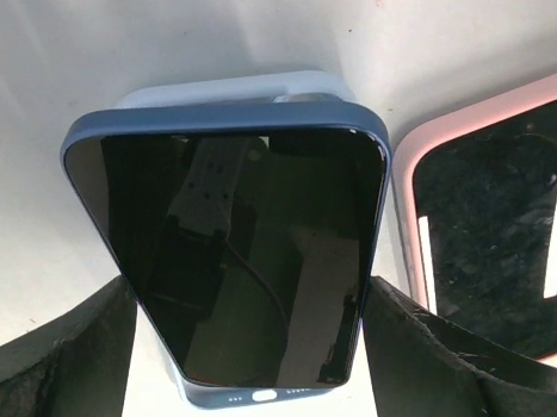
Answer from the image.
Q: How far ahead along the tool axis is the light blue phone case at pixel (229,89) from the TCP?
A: About 1.6 inches.
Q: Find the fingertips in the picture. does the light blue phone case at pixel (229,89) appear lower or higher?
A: Higher.
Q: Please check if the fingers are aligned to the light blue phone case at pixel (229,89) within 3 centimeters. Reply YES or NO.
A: NO
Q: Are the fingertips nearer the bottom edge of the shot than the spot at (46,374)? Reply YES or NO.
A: NO.
